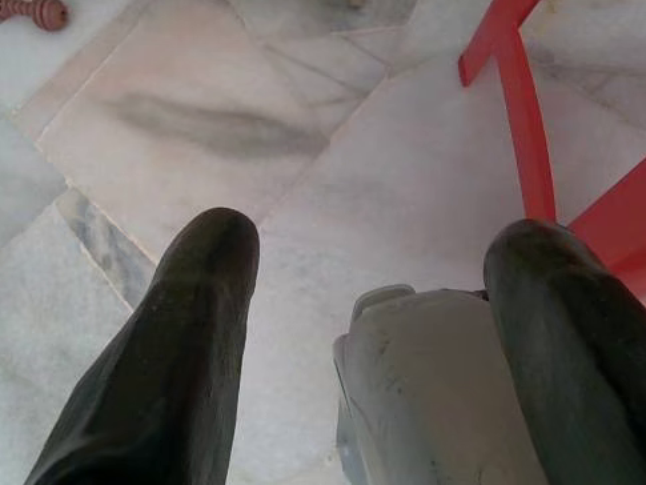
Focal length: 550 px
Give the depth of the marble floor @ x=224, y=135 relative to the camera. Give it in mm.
Roughly 614 mm.
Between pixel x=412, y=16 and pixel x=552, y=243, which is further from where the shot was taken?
Pixel x=412, y=16.
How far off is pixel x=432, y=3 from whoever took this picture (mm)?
Roughly 634 mm.
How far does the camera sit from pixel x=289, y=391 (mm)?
Roughly 536 mm.
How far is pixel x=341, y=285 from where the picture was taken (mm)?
Roughly 560 mm.
